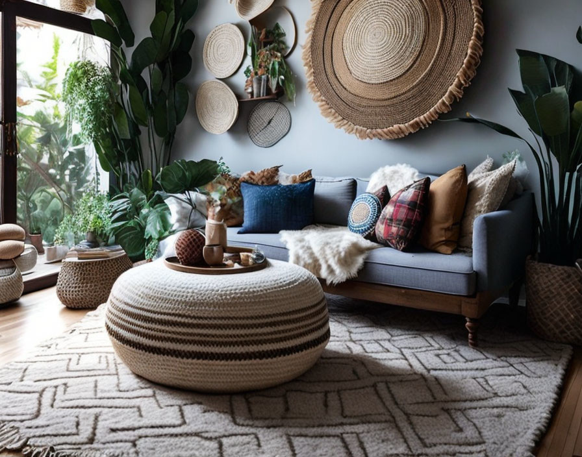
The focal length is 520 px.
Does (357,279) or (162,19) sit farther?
(162,19)

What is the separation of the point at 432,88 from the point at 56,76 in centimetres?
260

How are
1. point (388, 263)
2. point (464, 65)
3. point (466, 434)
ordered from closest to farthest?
point (466, 434) < point (388, 263) < point (464, 65)

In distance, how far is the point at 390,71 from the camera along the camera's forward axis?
3.33m

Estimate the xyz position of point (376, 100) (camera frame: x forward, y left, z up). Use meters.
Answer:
(3.39, -0.56, 0.84)

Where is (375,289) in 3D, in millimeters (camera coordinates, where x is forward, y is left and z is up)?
(2629, -429, -311)

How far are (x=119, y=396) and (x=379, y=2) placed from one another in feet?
9.26

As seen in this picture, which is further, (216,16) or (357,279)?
(216,16)

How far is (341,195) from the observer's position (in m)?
3.33

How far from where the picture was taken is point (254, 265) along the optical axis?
212 cm

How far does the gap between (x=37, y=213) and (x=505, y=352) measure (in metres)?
3.08

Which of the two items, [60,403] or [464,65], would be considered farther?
[464,65]

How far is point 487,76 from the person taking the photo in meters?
3.12

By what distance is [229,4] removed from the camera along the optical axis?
4.02 m

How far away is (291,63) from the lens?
3781mm

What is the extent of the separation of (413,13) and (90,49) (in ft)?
8.11

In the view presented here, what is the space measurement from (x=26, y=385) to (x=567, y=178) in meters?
2.87

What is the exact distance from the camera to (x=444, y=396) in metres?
1.90

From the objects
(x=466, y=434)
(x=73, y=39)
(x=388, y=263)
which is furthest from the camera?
(x=73, y=39)

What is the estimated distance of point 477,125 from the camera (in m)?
3.18

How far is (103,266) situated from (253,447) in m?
1.90

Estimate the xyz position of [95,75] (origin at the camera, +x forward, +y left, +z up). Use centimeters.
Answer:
(380, 143, 112)

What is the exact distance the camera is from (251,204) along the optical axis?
3.25 meters
